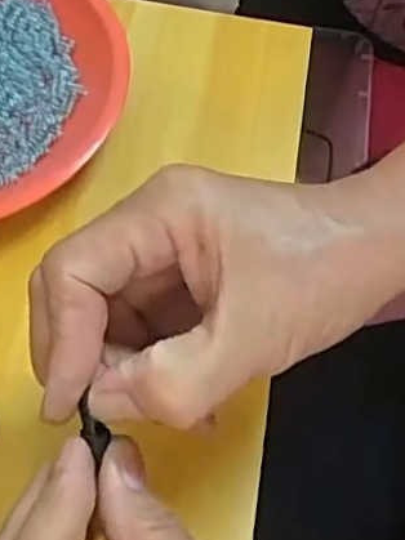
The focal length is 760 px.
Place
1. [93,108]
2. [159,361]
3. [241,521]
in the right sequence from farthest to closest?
[93,108]
[241,521]
[159,361]

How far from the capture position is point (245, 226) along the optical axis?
9.01 inches

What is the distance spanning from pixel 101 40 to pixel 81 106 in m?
0.04

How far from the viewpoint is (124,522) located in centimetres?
22.6

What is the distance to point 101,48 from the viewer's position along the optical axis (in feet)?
1.31

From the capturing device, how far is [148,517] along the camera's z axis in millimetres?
229

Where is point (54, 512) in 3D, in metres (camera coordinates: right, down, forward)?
(-0.040, 0.065, 0.211)

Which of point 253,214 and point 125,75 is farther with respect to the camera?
point 125,75

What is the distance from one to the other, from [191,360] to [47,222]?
0.17 metres

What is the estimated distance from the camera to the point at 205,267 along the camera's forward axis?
0.754ft

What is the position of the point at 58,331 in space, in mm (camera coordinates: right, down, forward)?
(-43, 18, 228)

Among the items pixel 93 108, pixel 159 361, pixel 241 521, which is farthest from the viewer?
pixel 93 108

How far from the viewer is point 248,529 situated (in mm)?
321

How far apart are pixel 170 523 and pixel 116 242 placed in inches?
3.30

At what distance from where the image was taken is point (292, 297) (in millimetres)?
229

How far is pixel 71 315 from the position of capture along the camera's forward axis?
0.23 m

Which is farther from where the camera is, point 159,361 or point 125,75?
point 125,75

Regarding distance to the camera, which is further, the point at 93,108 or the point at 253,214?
the point at 93,108

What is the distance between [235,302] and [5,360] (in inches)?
5.77

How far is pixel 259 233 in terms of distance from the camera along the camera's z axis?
0.23m

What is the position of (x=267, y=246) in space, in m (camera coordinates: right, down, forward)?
(0.020, -0.007, 0.228)

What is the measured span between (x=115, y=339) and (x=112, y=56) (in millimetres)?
196
